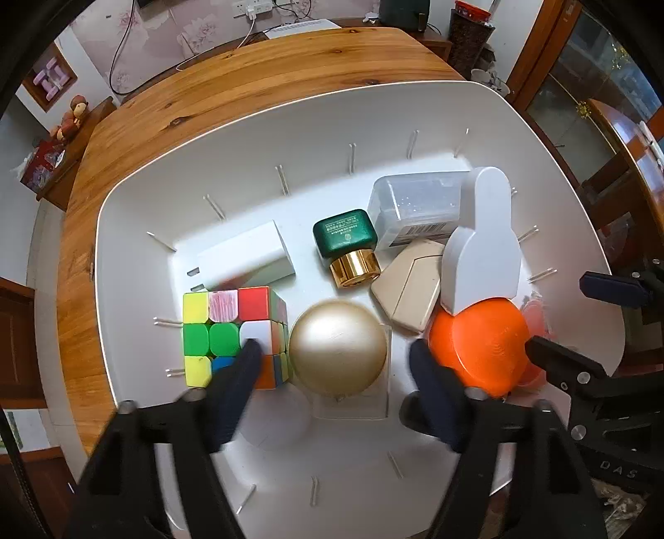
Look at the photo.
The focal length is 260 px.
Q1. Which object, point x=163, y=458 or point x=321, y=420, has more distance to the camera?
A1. Point x=321, y=420, it's more distant.

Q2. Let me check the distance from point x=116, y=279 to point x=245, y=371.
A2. The distance is about 11.0 cm.

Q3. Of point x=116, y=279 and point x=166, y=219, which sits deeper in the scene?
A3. Point x=166, y=219, I'd say.

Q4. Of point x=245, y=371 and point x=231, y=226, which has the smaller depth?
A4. It looks like point x=245, y=371 is nearer.

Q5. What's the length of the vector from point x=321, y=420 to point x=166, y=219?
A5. I'd say 18.8 cm.

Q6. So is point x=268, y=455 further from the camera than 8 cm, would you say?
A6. yes

